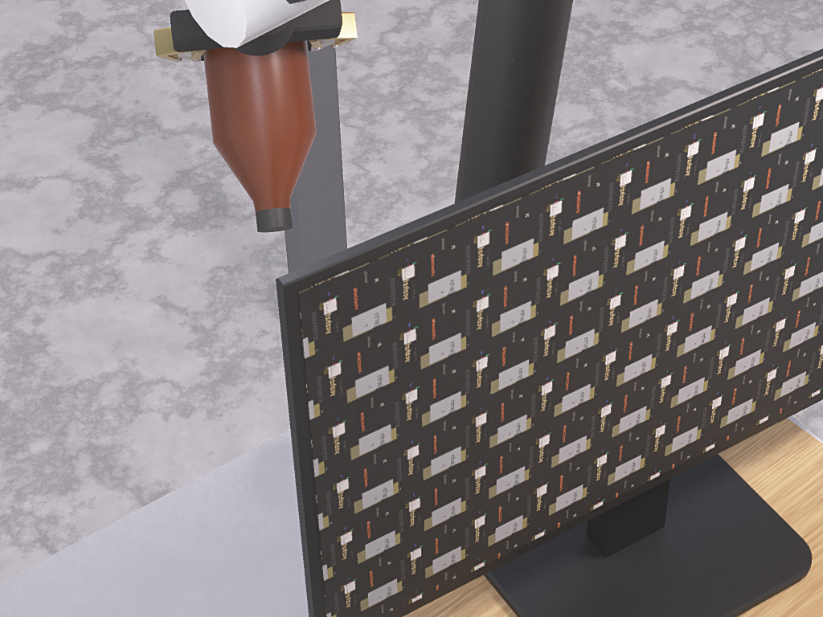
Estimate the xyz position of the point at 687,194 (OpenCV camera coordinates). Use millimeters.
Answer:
(170, -70, 1086)

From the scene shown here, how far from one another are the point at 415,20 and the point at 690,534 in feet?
7.188

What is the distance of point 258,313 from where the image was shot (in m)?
2.815

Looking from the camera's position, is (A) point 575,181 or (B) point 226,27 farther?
(B) point 226,27

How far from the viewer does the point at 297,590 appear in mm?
1319

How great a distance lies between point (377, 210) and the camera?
299.3 centimetres

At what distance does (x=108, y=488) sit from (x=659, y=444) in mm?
1456

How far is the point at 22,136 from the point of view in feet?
10.359

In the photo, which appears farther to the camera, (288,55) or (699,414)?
(288,55)

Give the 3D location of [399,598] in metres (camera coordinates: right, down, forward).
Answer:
(-0.008, 0.195, 1.183)

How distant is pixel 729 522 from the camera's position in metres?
1.345

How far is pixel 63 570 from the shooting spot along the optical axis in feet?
4.387

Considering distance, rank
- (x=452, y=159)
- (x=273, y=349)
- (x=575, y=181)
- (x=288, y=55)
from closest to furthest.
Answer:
(x=575, y=181) → (x=288, y=55) → (x=273, y=349) → (x=452, y=159)

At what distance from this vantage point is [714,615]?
4.208 feet

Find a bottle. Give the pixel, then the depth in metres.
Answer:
(263, 124), 1.451 metres

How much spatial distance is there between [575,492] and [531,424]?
101 mm

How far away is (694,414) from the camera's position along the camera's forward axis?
124.7 centimetres

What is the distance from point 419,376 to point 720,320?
0.826 feet
